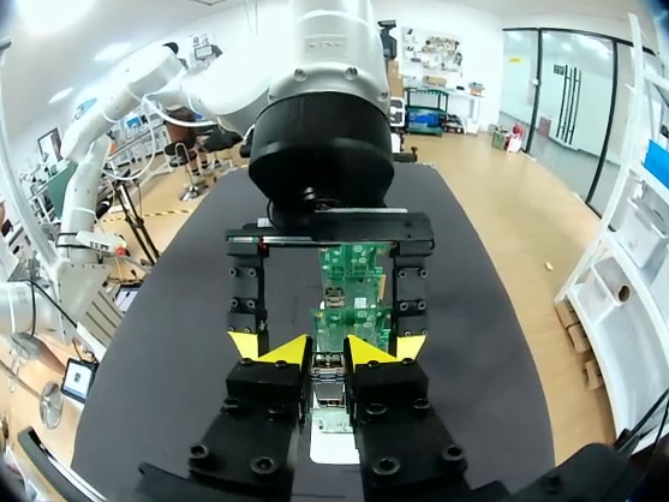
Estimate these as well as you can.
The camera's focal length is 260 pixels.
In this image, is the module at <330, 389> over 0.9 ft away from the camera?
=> no
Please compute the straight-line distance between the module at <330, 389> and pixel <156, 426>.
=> That's roughly 1.0 ft.
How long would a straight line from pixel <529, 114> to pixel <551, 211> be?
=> About 7.5 ft.
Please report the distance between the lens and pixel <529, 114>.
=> About 8.9 ft.
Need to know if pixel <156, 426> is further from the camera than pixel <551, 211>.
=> no
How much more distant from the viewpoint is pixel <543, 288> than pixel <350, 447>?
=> Something like 3.1 ft.
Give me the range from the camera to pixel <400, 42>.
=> Looks like 9.0 ft.
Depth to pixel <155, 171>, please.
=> Roughly 9.6 ft.
